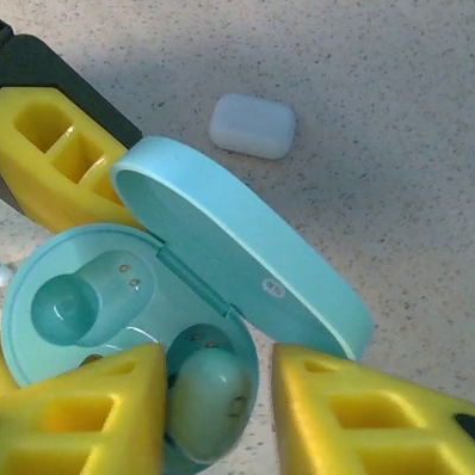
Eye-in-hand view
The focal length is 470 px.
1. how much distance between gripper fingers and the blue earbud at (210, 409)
0.009 m.
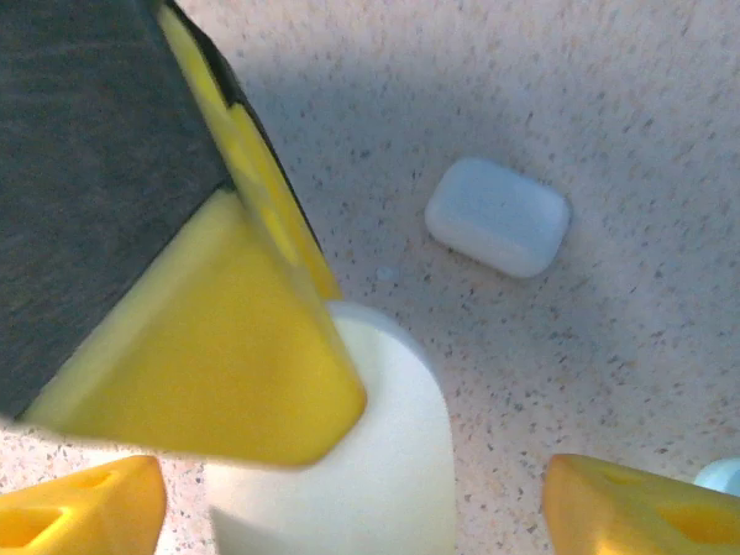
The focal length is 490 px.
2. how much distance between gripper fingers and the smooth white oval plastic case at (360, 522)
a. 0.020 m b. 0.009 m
a
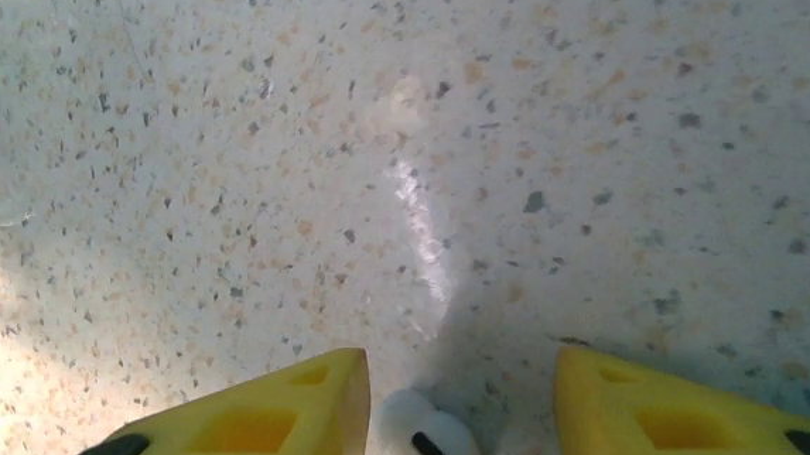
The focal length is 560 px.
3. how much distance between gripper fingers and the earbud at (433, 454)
0.017 m.
